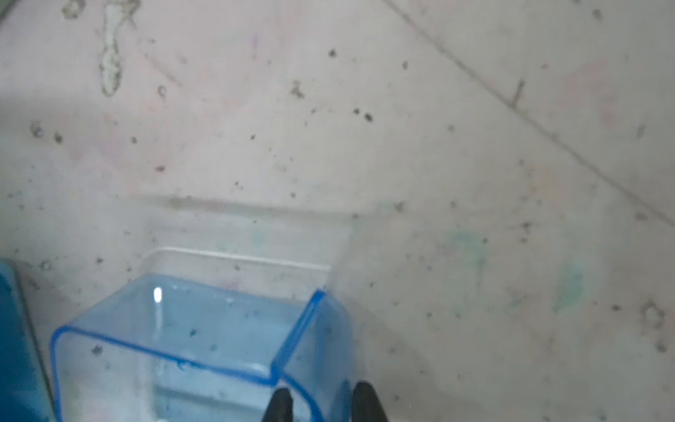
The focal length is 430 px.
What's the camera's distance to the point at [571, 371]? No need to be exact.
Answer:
10 centimetres.
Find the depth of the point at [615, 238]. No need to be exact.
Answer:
9 centimetres.
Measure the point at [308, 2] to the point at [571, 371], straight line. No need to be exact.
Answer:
9 centimetres.
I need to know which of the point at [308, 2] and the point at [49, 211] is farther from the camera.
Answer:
The point at [49, 211].
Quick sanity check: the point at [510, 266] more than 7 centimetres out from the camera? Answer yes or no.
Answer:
Yes.
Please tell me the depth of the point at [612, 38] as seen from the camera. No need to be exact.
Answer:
8 centimetres.
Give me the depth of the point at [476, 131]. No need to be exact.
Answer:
8 centimetres.
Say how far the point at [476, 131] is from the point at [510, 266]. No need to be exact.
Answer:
3 centimetres.
